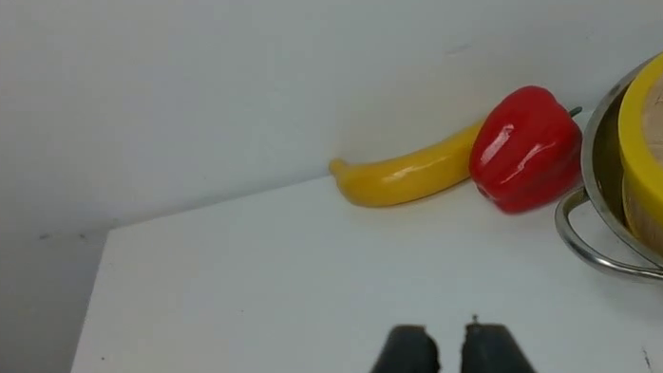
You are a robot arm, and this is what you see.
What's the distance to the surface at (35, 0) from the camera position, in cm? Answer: 63.8
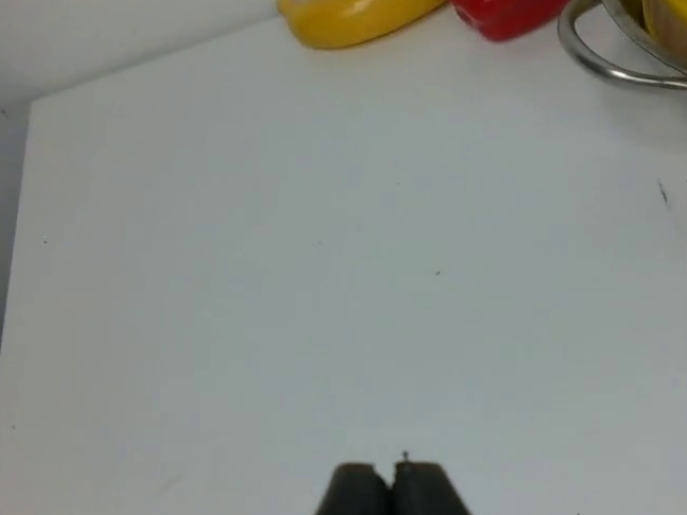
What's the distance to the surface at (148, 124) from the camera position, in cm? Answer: 67.8
